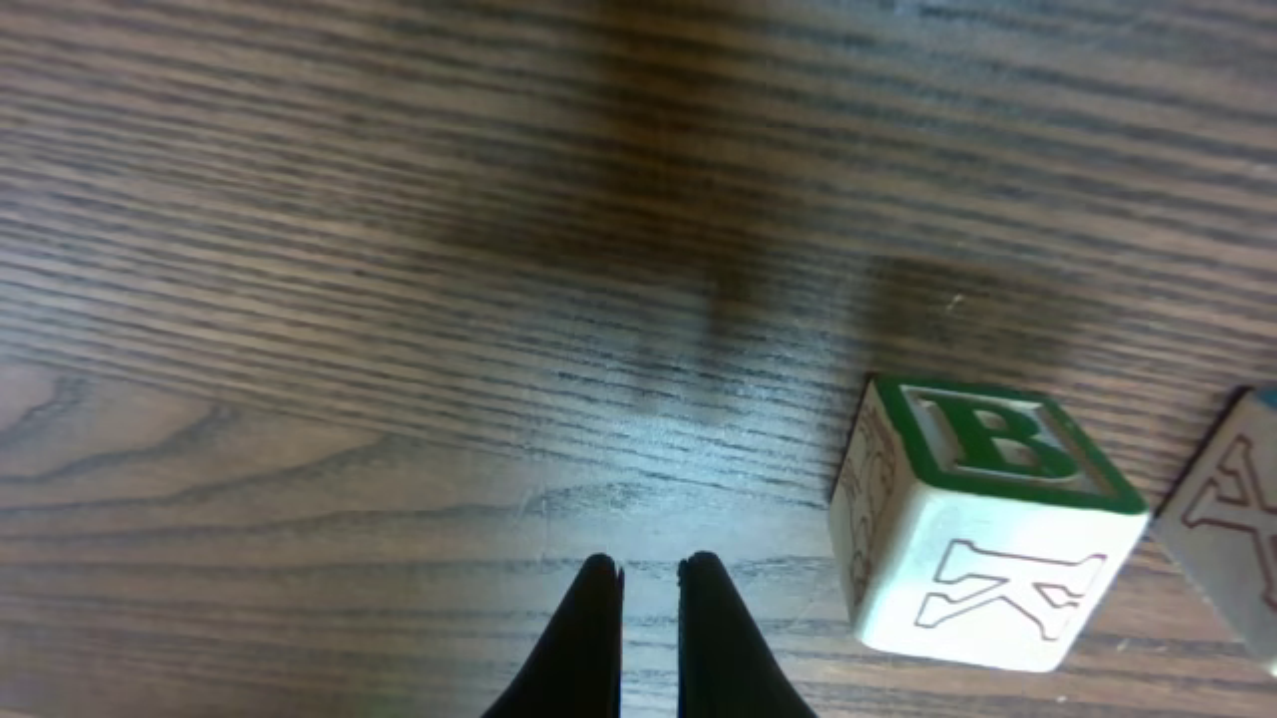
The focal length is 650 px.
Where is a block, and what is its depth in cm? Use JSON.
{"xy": [990, 517], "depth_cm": 8.1}
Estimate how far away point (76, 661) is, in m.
0.169
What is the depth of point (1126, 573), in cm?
11.9
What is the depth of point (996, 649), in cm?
8.9
